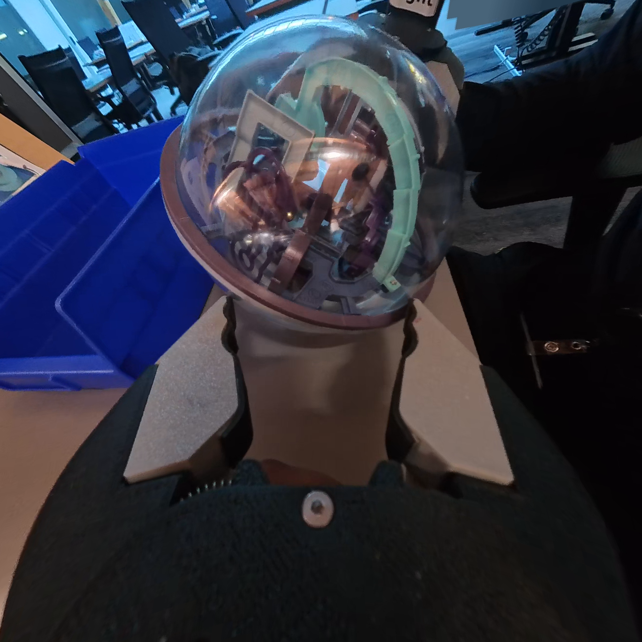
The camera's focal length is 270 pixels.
Looking from the camera, how much further away is the spot at pixel (27, 24) than the spot at pixel (131, 264)? Answer in a sentence. Answer: The depth of the spot at pixel (27, 24) minus the depth of the spot at pixel (131, 264) comes out to 398.9 cm.
Which is at less depth: the spot at pixel (287, 10) or the spot at pixel (531, 99)? Answer in a sentence. Answer: For the spot at pixel (287, 10) versus the spot at pixel (531, 99), closer to the camera is the spot at pixel (531, 99).
Would the spot at pixel (626, 16) be farther from the viewpoint than the spot at pixel (500, 50)? Yes or no? Answer: No.
What is the distance between the camera and the spot at pixel (573, 490)? Answer in a sentence. Answer: The distance between the lens and the spot at pixel (573, 490) is 5.6 cm.
Can you measure the spot at pixel (131, 264) to the spot at pixel (500, 50)? Answer in a sentence. Answer: As the crow flies, the spot at pixel (131, 264) to the spot at pixel (500, 50) is 353.0 cm.
